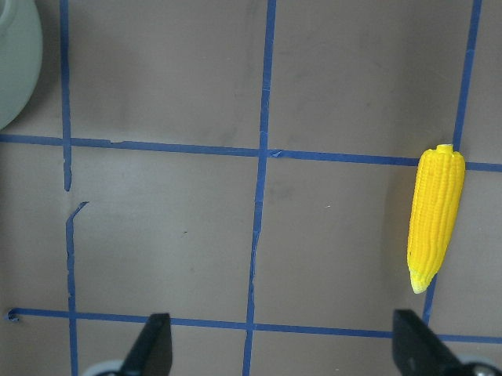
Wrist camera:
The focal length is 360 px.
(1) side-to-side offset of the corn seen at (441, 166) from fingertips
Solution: right: 19.9cm
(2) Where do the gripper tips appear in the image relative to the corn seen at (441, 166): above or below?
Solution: below
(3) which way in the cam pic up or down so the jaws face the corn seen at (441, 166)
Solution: up
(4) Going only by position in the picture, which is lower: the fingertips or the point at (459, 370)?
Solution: the point at (459, 370)
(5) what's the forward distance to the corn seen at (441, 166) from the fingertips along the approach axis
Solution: about 25.8cm
